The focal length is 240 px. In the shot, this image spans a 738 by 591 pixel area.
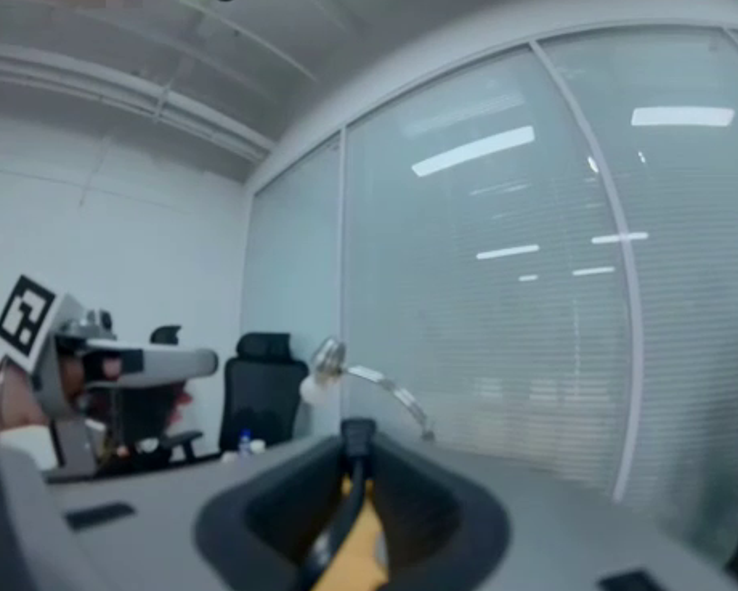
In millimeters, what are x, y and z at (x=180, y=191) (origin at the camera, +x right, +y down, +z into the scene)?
(-1619, -939, 1691)

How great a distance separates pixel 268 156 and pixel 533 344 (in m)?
2.43

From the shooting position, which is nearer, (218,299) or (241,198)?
(218,299)

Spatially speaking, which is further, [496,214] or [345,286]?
[345,286]

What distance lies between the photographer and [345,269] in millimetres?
1174

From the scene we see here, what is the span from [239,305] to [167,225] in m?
0.92

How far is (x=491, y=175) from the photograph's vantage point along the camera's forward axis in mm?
798

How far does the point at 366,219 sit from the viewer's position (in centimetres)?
113.9

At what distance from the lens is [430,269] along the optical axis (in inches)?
35.46

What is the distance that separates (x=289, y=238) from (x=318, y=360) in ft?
4.41

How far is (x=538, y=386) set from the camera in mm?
613

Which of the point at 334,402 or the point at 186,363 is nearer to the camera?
the point at 186,363

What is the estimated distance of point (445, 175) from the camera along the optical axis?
915 millimetres

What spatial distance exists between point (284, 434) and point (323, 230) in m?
1.11

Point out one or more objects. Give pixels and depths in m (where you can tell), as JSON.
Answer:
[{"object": "lamp", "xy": [328, 358], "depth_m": 0.369}, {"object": "black plug", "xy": [355, 455]}]

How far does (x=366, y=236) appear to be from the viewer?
112.2cm

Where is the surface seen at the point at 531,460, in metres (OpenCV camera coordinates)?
(0.515, 0.497, 0.567)

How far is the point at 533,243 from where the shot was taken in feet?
2.26
